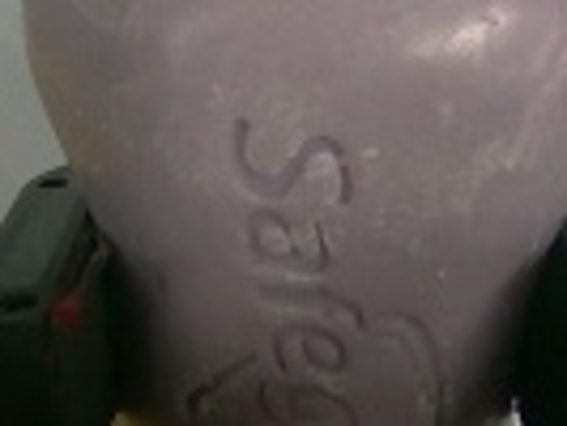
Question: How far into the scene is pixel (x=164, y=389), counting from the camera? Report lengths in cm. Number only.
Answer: 9

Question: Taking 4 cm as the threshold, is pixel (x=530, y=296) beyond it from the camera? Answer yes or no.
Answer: yes

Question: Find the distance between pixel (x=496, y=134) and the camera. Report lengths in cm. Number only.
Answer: 8

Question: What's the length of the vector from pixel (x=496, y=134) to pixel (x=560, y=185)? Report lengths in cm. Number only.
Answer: 1

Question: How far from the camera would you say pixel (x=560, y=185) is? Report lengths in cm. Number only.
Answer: 8

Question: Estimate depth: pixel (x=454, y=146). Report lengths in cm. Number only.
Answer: 8

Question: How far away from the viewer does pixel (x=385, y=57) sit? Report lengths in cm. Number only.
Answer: 7

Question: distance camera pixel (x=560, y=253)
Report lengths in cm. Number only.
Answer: 9

